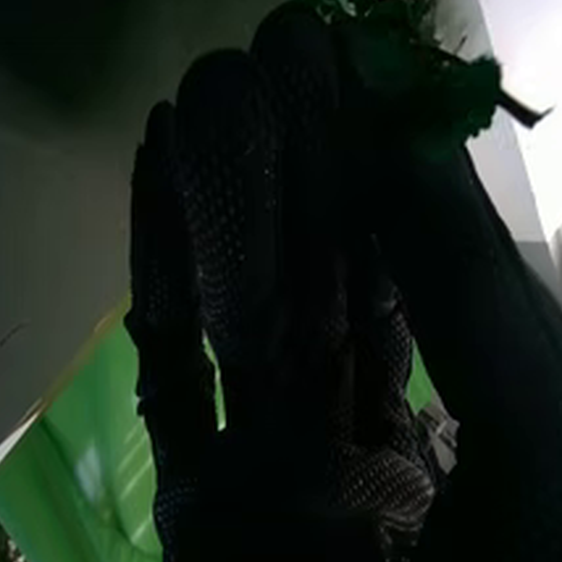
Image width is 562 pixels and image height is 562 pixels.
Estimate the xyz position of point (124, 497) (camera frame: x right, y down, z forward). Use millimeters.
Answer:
(-663, 518, 1270)

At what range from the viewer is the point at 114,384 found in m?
1.248

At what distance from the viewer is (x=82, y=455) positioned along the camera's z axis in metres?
1.227

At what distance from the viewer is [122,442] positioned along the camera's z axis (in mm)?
1264

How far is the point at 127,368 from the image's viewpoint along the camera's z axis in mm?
1258

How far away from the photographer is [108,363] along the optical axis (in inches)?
48.86

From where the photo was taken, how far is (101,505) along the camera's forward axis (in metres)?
1.246

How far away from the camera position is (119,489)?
49.78 inches

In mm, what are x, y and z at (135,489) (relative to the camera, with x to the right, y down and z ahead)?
(-624, 503, 1282)

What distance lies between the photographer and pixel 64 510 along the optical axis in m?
1.210

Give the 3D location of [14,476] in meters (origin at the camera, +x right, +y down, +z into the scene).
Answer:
(-1.035, 0.427, 1.171)

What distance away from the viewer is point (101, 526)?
1246 mm

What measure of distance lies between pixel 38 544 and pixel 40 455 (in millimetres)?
193
